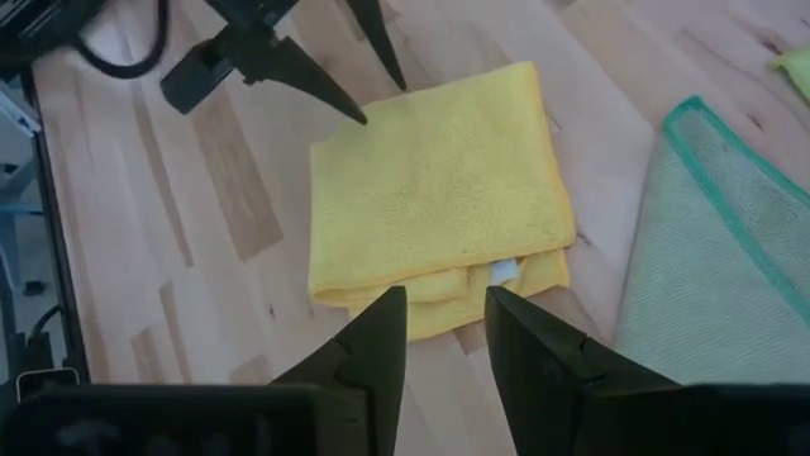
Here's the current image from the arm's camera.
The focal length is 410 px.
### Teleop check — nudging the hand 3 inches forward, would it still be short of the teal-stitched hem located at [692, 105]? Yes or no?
Yes.

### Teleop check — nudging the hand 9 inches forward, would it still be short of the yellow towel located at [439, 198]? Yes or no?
No.

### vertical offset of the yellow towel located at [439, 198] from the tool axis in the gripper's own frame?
0.8 inches down.

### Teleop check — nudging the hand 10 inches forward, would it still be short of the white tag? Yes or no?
No.

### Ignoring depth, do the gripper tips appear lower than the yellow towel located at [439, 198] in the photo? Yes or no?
Yes.

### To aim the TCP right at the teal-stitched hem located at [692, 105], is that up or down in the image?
up

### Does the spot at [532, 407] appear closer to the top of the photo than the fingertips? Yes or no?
No.

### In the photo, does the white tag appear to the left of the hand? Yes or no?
No.

